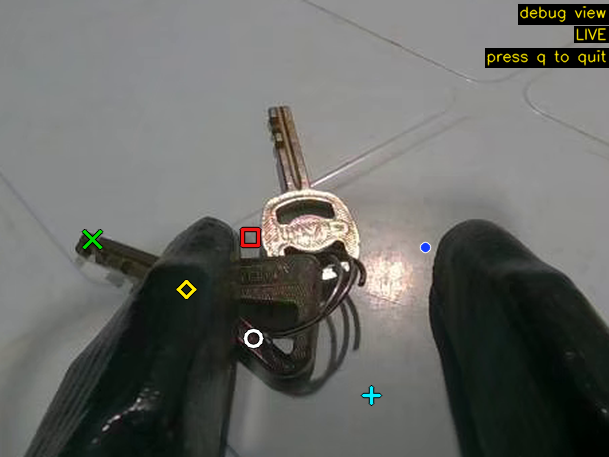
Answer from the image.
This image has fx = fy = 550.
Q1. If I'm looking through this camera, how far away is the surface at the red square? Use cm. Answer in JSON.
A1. {"answer_cm": 11.7}

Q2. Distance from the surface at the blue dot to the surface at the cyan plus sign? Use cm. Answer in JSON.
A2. {"answer_cm": 3.4}

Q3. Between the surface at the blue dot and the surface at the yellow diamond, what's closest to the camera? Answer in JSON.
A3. {"answer": "surface at the yellow diamond"}

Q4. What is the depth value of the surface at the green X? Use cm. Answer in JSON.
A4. {"answer_cm": 11.2}

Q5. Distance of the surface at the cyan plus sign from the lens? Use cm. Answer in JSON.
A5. {"answer_cm": 9.5}

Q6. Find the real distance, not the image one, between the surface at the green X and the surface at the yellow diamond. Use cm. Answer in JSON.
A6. {"answer_cm": 4.2}

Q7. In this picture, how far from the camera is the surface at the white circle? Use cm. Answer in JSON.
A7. {"answer_cm": 10.0}

